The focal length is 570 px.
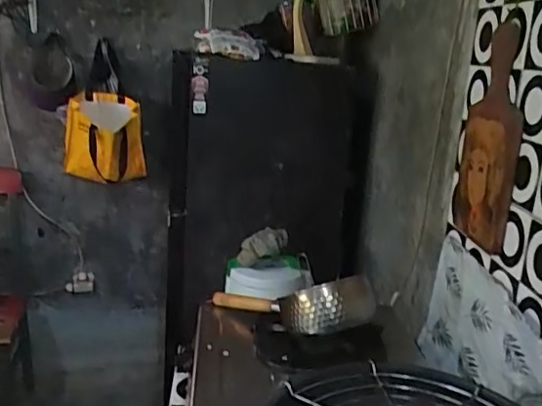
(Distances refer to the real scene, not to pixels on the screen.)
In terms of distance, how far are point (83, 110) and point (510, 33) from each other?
44.58 inches

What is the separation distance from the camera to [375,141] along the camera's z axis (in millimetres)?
1630

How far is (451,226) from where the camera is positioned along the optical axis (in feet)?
3.456

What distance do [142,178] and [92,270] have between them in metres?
0.439

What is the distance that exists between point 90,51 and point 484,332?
1.236 meters

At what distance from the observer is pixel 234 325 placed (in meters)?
1.030

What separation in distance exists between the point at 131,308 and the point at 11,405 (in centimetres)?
50.1

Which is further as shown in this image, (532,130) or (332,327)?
(332,327)

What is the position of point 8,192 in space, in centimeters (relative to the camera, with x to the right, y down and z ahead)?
(-83.6, -3.3, 181.2)

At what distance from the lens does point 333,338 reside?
87.4cm

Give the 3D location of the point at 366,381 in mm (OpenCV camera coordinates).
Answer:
(110, 205, 656)

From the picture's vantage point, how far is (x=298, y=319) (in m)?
0.869

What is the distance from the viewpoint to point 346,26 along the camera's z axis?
206.2 cm

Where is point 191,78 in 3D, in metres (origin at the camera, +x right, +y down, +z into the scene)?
(-0.190, -0.299, 1.367)

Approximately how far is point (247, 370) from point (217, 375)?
2.00 inches

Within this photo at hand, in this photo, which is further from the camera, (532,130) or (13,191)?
(13,191)

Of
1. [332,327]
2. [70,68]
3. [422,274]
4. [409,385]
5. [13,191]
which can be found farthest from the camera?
[13,191]

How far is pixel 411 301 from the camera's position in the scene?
128.2 cm

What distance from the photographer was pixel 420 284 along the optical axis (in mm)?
1248

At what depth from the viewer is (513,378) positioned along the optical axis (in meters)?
0.772

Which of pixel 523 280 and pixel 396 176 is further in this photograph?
pixel 396 176

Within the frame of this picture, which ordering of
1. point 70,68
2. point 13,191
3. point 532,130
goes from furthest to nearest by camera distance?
1. point 13,191
2. point 70,68
3. point 532,130

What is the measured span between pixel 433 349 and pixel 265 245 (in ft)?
1.714
